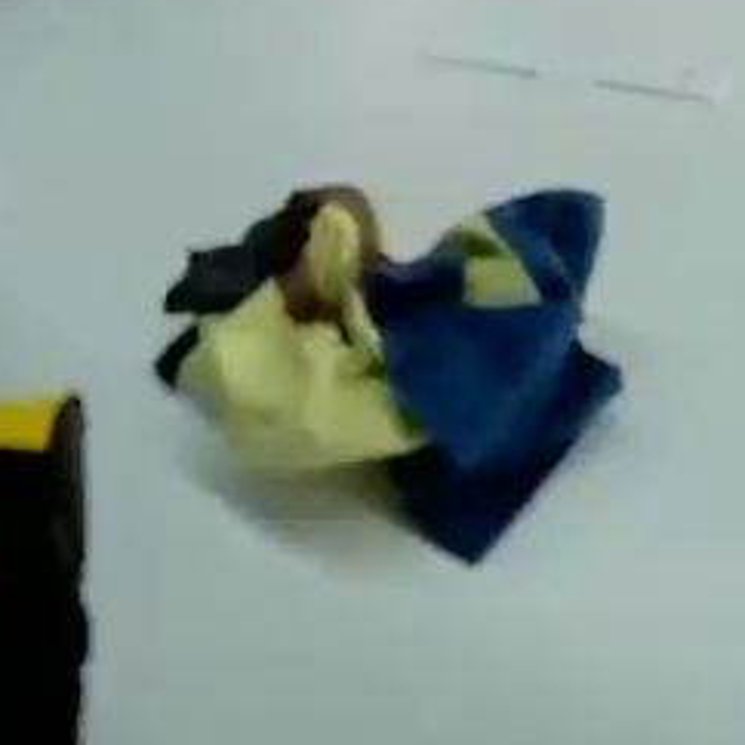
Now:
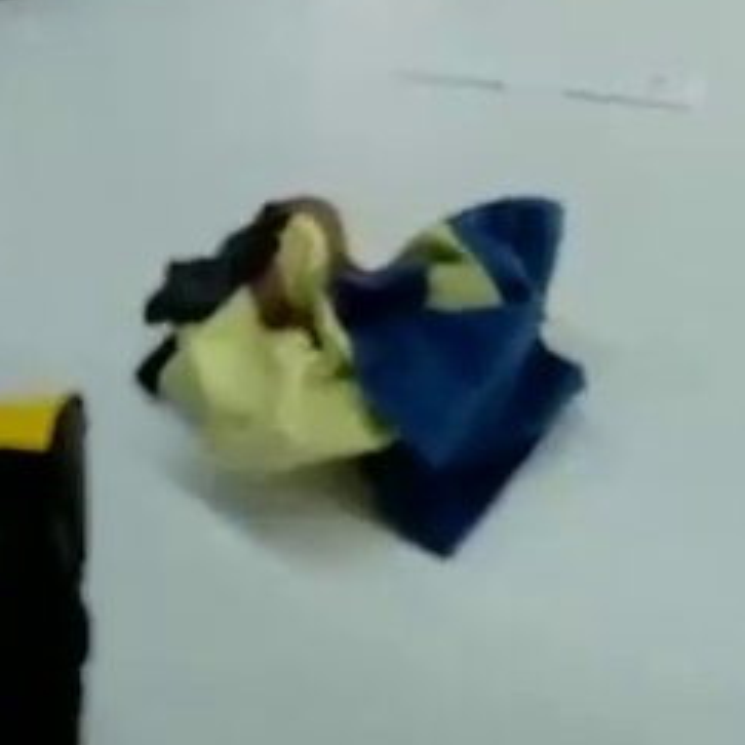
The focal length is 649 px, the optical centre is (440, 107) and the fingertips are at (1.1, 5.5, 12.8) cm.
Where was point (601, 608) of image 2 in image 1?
[631, 616]
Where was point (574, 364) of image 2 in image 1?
[611, 366]
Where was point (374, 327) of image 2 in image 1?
[406, 322]
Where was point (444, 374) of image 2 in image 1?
[480, 373]
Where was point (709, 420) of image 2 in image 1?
[743, 423]
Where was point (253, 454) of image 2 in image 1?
[279, 451]
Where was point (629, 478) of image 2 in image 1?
[659, 482]
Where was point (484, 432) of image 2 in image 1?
[518, 436]
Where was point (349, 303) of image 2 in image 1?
[380, 296]
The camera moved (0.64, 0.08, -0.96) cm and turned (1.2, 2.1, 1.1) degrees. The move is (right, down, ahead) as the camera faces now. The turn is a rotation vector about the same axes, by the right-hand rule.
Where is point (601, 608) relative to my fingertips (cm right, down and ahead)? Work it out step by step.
Same point in image 1: (631, 616)
Lens distortion: too large to triangulate
Depth: about 16.9 cm
Right of the camera: about 5.6 cm
Down from the camera: about 17.3 cm
Offset = (right, down, depth) - fingertips = (5.6, 17.3, 16.9) - (1.1, 5.5, 12.8) = (4.5, 11.8, 4.1) cm
Between the fingers? no
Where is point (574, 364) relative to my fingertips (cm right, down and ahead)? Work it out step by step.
Same point in image 1: (611, 366)
Lens distortion: too large to triangulate
Depth: about 26.2 cm
Right of the camera: about 5.8 cm
Down from the camera: about 11.2 cm
Offset = (right, down, depth) - fingertips = (5.8, 11.2, 26.2) - (1.1, 5.5, 12.8) = (4.7, 5.7, 13.4) cm
Between the fingers? no
